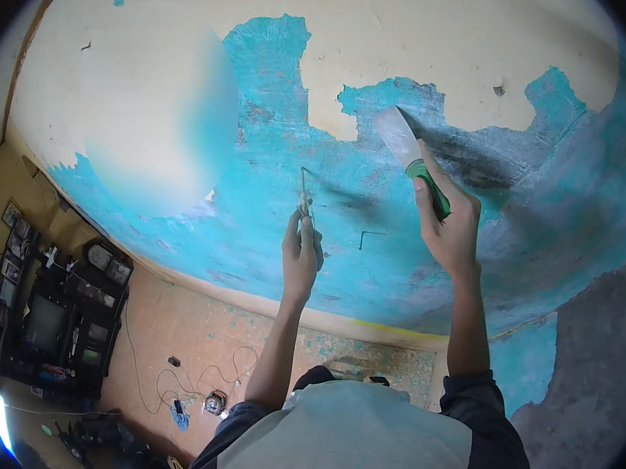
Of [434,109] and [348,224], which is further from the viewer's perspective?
[348,224]

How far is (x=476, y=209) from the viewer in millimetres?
237

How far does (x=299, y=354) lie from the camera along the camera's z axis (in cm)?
189.6

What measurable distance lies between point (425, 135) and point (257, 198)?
1.241ft

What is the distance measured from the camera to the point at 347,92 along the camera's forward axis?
263 millimetres

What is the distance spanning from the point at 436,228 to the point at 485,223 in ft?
0.745

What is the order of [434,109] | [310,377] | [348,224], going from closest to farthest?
[434,109] → [348,224] → [310,377]

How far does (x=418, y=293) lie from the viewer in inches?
29.98

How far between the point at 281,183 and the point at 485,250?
469 mm

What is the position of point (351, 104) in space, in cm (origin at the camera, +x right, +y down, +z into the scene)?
(5.0, -16.9, 27.8)

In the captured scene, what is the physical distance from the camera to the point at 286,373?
0.379 m

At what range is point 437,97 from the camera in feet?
0.749

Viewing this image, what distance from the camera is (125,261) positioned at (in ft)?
7.565

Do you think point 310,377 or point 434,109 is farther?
point 310,377

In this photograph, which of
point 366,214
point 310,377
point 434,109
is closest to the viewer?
point 434,109

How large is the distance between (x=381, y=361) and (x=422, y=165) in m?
2.043

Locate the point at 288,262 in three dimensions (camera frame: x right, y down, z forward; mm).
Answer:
(-39, 44, 377)

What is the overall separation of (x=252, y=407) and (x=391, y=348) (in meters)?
1.936

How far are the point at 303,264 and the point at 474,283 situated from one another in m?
0.250

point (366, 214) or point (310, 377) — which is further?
point (310, 377)

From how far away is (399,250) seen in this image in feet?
1.847

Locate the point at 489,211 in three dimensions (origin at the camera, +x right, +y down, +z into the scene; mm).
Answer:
(323, -45, 354)

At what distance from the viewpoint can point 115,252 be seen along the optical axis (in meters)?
2.342
